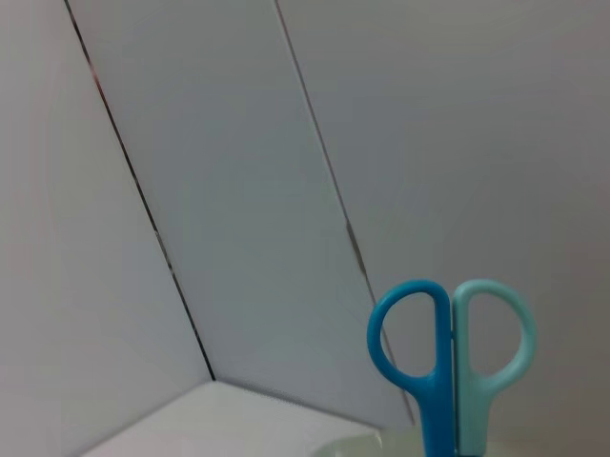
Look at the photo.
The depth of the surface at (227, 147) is 57.6cm.
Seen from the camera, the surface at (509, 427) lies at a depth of 42.8cm.
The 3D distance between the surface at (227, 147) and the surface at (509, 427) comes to 35.6cm.
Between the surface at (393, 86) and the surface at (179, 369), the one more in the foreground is the surface at (393, 86).
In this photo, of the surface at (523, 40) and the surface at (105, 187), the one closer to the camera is the surface at (523, 40).
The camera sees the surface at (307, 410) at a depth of 63.8cm.
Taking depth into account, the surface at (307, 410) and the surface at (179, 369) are 24.9cm apart.
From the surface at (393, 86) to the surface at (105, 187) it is 49.8cm.
